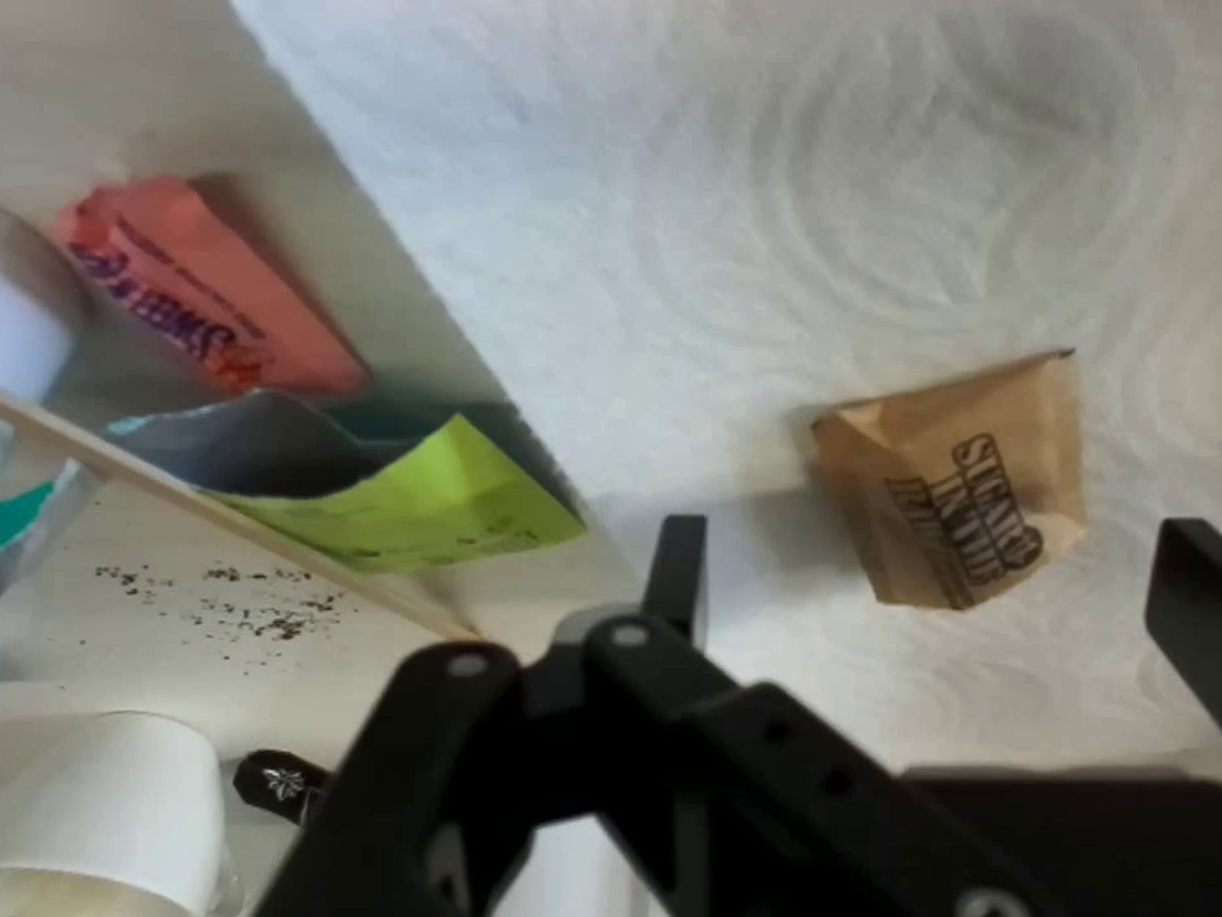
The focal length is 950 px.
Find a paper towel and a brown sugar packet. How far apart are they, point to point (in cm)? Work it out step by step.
Paper towel: at (924, 194), depth ≈ 13.7 cm
Brown sugar packet: at (963, 483), depth ≈ 16.3 cm
Difference in the image plane ≈ 4.4 cm
Depth difference = 16.3 - 13.7 = 2.6 cm
Distance = √(difference in the image plane² + depth difference²) = √(4.4² + 2.6²) = 5.1 cm
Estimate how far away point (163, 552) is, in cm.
21.6
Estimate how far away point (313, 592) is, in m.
0.23
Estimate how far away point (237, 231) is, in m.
0.15
